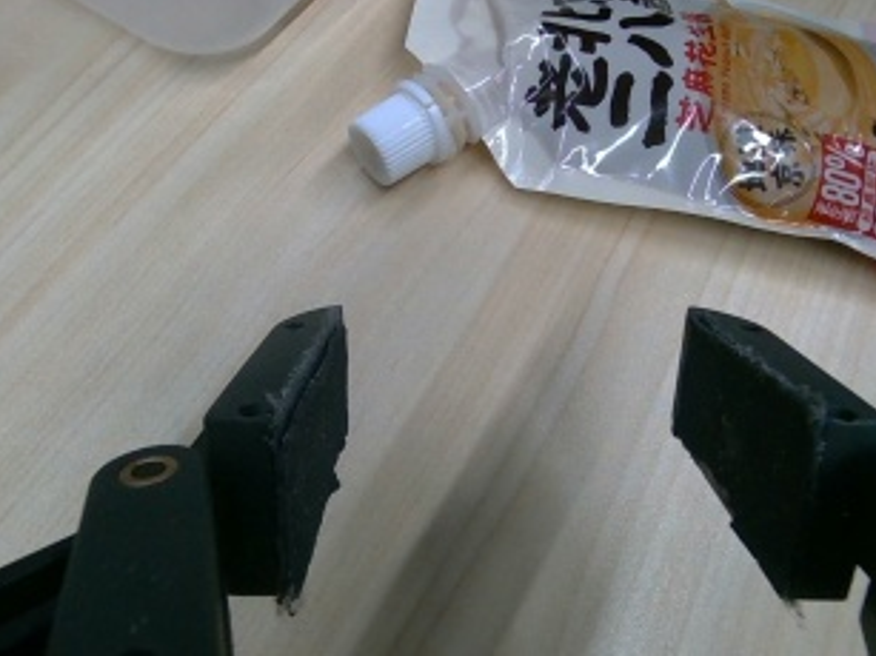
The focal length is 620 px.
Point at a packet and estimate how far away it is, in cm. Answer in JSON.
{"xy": [649, 92], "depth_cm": 15.4}
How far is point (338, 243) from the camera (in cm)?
14.9
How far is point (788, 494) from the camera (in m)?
0.074
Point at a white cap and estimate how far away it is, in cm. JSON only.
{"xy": [403, 138], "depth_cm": 14.5}
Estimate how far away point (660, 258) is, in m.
0.156
